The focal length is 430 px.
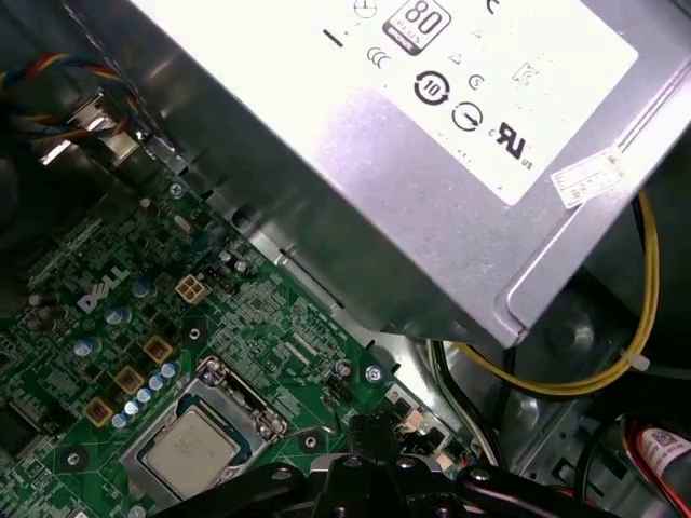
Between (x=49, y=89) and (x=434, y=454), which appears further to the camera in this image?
(x=434, y=454)

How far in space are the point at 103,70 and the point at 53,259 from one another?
0.105 metres

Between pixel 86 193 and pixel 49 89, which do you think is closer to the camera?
pixel 49 89

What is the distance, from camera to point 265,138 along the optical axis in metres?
0.080

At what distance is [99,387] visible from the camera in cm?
19.5

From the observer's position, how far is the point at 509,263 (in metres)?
0.074

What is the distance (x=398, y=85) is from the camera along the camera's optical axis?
3.02 inches

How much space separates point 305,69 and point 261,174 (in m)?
0.038

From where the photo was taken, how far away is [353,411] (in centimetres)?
20.1

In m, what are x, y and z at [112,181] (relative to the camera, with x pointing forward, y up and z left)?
(0.180, 0.035, 0.099)

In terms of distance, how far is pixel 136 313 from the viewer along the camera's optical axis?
0.202m

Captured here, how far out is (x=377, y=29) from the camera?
0.255 feet

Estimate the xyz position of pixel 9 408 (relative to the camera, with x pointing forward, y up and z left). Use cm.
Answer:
(18.9, -6.4, 15.0)

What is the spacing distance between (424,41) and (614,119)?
39 mm

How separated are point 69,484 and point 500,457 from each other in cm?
19.9

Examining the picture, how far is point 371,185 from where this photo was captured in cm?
7.4

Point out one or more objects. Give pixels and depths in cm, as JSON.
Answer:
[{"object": "green board", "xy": [97, 323], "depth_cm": 19.9}, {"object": "cpu", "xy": [192, 451], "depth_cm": 19.0}]

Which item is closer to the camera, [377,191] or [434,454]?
[377,191]
